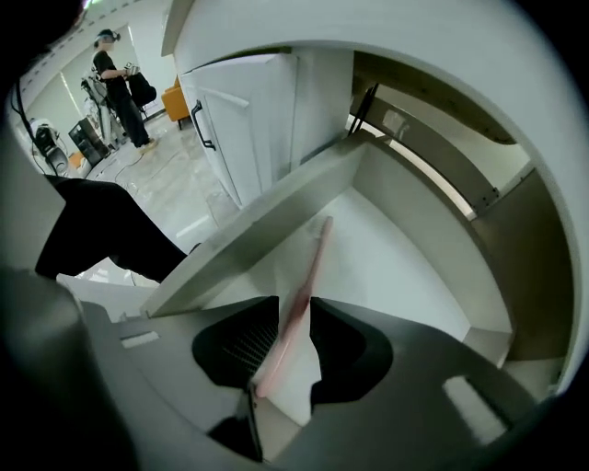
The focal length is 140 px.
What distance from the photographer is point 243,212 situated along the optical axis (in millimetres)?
101

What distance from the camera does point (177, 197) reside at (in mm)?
773

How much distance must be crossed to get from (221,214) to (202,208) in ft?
0.52

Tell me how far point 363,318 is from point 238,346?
6.9 cm

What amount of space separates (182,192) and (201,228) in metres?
0.37

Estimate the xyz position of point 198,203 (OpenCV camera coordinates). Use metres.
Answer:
(-0.611, -0.175, 0.750)

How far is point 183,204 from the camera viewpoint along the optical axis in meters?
0.75

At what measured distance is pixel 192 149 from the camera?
983 mm

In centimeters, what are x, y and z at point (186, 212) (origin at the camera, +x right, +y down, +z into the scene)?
(-69.0, -12.5, 73.2)

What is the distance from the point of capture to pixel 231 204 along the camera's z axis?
738 mm

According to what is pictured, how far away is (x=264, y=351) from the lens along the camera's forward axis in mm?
81

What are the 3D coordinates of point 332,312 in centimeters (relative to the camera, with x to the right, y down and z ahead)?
(2.3, 5.1, 8.0)

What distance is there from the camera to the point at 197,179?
32.51 inches

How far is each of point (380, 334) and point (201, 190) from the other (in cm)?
104.2

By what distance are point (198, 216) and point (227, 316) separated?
0.87m

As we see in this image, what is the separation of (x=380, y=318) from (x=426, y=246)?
0.385 feet

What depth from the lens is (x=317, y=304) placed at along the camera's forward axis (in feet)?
0.31

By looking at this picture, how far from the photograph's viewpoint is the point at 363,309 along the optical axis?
81 millimetres
